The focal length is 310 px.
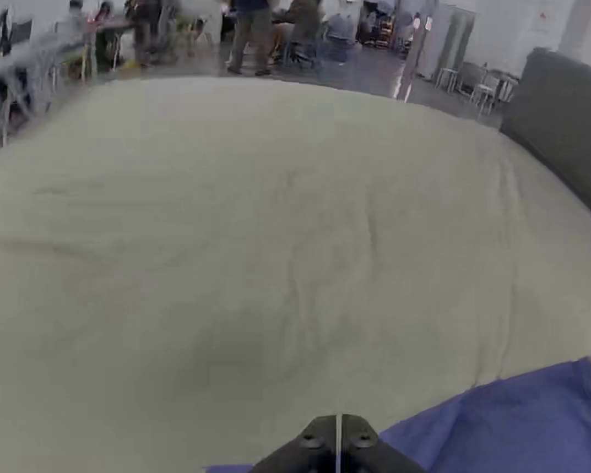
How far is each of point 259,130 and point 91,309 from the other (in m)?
0.581

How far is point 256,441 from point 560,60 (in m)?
1.652

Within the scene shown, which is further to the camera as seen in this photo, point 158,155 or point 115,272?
point 158,155

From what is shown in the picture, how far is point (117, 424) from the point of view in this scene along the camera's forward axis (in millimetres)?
218

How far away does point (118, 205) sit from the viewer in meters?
0.462

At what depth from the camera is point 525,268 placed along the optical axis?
1.547 feet

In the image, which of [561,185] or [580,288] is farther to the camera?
[561,185]

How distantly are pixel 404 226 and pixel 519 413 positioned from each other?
34.0 centimetres

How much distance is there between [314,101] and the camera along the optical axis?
104.4 cm

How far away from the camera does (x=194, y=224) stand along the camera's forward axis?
0.440 meters

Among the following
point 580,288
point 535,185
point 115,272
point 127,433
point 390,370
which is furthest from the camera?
point 535,185

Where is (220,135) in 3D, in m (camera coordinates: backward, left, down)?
(-0.711, 0.179, -0.240)

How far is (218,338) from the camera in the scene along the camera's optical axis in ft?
1.000

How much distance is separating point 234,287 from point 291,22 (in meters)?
4.092

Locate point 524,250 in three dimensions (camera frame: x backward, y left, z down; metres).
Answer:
(-0.516, -0.454, 0.014)

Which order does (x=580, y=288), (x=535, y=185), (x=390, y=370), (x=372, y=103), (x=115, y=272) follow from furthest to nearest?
(x=372, y=103)
(x=535, y=185)
(x=580, y=288)
(x=115, y=272)
(x=390, y=370)

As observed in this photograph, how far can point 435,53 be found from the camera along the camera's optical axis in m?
5.544

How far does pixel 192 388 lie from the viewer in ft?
0.849

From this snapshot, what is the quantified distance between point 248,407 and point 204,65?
474.0cm

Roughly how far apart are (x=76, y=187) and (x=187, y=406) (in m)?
0.463

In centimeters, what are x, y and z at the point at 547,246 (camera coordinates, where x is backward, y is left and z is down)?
(-54.9, -55.8, 0.5)

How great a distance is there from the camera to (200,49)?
5.211 metres

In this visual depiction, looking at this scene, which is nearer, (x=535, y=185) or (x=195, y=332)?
(x=195, y=332)
